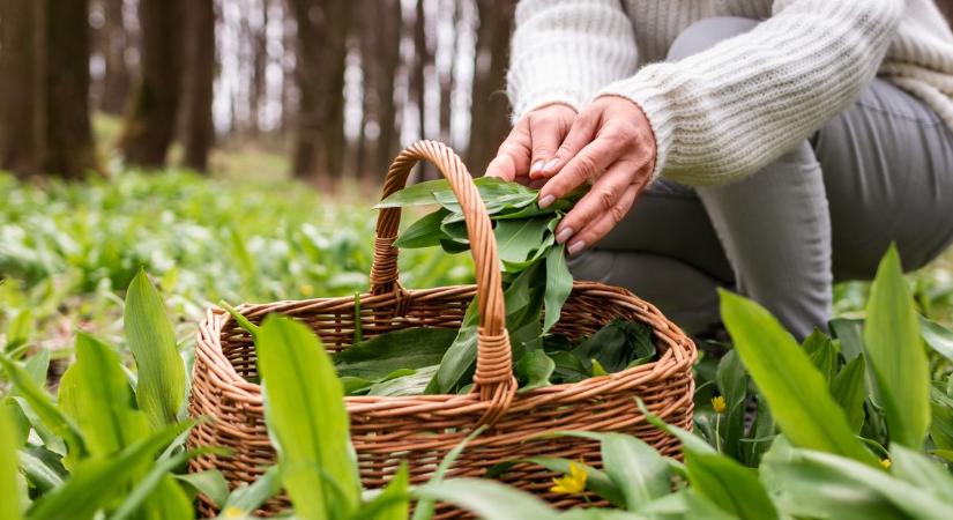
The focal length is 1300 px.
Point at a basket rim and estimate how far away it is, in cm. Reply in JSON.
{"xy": [448, 402], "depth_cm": 91.3}
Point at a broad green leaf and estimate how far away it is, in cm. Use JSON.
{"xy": [899, 355], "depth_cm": 89.0}
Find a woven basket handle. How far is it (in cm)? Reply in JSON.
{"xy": [484, 261], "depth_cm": 91.9}
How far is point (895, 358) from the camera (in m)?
0.893
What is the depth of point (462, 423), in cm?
92.0
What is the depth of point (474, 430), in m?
0.921
